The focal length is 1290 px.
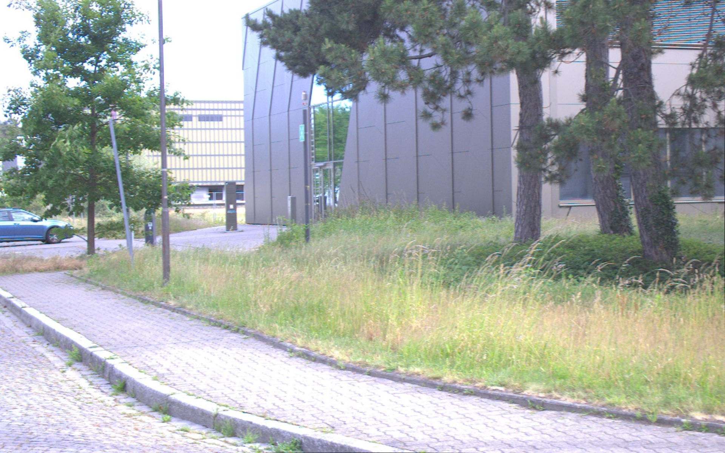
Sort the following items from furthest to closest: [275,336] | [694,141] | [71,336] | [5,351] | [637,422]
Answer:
[694,141], [71,336], [5,351], [275,336], [637,422]

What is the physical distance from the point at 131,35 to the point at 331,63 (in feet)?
30.8

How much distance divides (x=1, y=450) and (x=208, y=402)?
189 centimetres

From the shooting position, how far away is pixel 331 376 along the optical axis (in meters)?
10.7

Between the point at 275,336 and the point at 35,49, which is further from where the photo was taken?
the point at 35,49

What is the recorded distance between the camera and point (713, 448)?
784 centimetres

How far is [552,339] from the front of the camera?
1056 centimetres

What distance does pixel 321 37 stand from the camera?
2140 cm

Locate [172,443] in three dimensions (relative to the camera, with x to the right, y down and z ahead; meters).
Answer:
(-1.26, 1.48, 8.71)

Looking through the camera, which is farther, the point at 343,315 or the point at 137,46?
the point at 137,46

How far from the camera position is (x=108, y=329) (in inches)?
587

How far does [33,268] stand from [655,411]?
20887 millimetres

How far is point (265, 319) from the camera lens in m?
13.9

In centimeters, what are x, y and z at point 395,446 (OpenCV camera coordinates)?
(22, 138, 800)

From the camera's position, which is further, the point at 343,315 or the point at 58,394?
the point at 343,315

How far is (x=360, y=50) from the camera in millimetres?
19480

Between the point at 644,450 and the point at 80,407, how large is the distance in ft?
15.3

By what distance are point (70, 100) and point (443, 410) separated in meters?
20.5

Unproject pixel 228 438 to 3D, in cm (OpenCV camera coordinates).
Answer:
(-91, 149, 899)

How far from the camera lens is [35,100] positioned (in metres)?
29.3

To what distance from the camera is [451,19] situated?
19054 millimetres

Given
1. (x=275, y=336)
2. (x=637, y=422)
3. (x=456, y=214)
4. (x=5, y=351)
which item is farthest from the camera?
(x=456, y=214)

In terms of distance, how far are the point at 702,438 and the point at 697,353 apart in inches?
41.5
